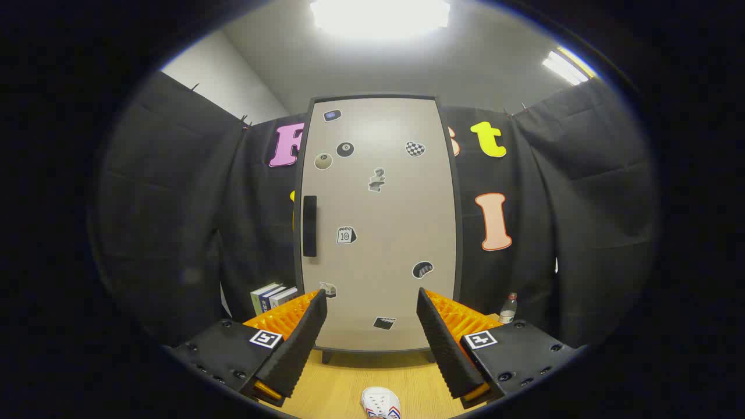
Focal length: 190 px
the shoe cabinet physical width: 34.8 centimetres
